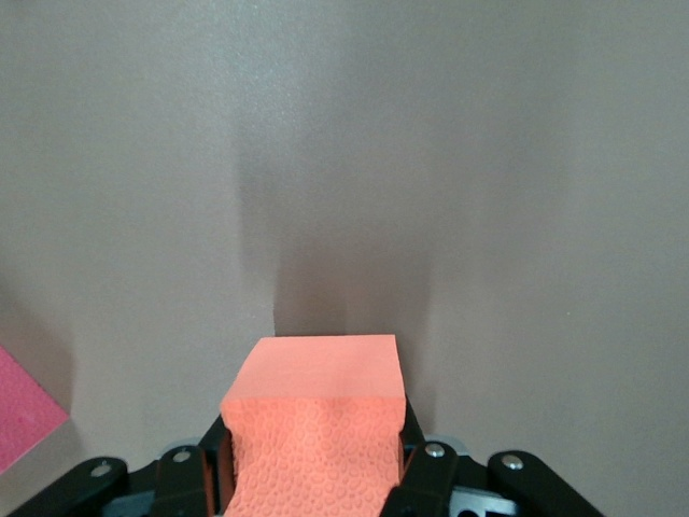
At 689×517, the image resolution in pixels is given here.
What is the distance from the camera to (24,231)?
0.194m

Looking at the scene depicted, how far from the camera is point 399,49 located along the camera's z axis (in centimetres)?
17.8

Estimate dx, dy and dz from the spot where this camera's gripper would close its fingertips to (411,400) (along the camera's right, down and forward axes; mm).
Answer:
(43, 10, 43)

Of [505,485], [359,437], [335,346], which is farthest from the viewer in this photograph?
[335,346]

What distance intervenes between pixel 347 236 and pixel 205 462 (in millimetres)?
111

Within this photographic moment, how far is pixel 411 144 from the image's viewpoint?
0.608 feet

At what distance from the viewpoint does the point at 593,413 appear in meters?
0.208

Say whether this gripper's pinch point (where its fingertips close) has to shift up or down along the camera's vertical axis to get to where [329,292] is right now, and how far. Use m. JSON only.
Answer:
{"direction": "up", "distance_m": 0.045}

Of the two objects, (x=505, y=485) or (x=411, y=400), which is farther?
(x=411, y=400)

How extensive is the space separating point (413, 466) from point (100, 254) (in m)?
0.169

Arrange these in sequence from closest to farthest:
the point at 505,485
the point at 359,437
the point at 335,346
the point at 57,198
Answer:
the point at 505,485 → the point at 359,437 → the point at 335,346 → the point at 57,198

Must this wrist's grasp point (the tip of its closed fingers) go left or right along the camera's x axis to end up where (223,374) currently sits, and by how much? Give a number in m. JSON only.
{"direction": "left", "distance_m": 0.050}

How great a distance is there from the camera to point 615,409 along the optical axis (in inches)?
8.17

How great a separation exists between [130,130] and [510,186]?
6.80 inches

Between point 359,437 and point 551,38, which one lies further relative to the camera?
point 551,38

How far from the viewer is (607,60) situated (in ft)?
0.584

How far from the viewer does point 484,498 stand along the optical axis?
4.01 inches

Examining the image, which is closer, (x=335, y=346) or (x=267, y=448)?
(x=267, y=448)

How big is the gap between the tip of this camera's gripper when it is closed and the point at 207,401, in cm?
7.3

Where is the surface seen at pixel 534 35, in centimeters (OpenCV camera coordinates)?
(8.0, -9.6, 17.6)

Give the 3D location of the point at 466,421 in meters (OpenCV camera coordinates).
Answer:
(0.060, 0.081, 0.209)

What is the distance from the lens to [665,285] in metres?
0.196

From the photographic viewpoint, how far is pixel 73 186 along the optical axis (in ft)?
0.622

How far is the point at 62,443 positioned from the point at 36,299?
0.248 ft

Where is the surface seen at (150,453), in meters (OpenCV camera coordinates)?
(-0.101, 0.099, 0.212)

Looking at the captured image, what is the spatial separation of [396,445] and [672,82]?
0.627 feet

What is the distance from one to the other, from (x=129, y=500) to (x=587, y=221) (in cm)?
20.2
